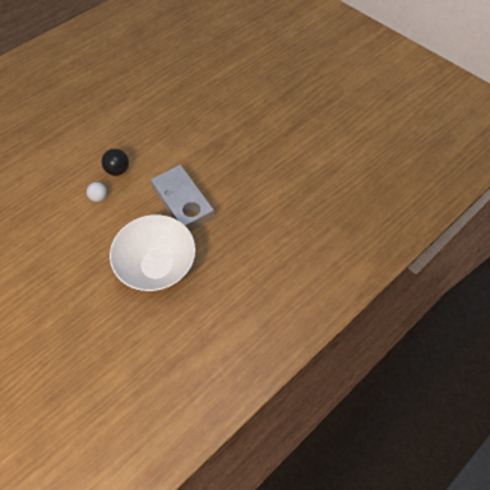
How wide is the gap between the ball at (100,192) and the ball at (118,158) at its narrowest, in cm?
2.9 centimetres
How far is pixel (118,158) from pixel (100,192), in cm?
7.8 centimetres
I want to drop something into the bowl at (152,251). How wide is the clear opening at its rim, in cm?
14.6 centimetres
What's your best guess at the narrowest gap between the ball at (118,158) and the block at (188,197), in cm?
6.4 centimetres
